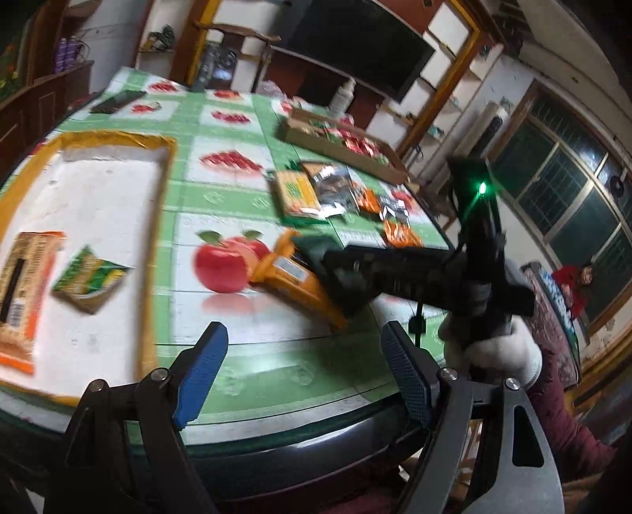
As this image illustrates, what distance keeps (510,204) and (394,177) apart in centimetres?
279.7

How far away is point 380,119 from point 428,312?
2.27 metres

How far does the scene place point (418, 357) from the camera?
82mm

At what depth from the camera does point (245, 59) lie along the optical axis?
119.2 cm

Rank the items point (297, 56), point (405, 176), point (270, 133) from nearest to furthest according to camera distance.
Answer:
point (270, 133) → point (405, 176) → point (297, 56)

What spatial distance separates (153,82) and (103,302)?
0.66 metres

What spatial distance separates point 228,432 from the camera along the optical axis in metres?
0.12

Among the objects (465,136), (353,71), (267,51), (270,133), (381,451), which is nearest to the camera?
(381,451)

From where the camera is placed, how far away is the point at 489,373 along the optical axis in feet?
0.47

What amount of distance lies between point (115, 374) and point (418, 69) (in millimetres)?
2413

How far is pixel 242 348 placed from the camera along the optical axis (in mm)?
172

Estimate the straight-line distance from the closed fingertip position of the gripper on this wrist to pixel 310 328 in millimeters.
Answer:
82

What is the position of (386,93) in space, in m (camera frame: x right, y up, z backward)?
(0.695, 1.395, -1.617)

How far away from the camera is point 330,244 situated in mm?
241

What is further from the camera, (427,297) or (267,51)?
(267,51)

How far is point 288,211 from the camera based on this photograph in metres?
0.28

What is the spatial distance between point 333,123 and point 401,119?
77.47 inches

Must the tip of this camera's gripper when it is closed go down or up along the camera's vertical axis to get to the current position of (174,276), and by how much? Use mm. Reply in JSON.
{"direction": "up", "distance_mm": 21}

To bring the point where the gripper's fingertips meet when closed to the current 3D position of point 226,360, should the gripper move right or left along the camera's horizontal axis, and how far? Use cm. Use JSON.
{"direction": "left", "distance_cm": 5.6}

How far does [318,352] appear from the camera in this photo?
19.6cm

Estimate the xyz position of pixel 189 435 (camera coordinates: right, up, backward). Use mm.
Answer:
(-70, -108, -109)

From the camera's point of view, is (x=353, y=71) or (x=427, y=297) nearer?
(x=427, y=297)

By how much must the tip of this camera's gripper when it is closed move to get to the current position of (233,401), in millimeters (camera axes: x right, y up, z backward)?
(-48, -62, -11)

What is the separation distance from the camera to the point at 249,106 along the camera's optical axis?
21.55 inches

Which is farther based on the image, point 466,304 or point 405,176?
point 405,176

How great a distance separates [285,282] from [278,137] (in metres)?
0.37

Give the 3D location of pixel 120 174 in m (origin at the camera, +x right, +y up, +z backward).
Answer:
(-0.222, 0.103, -0.221)
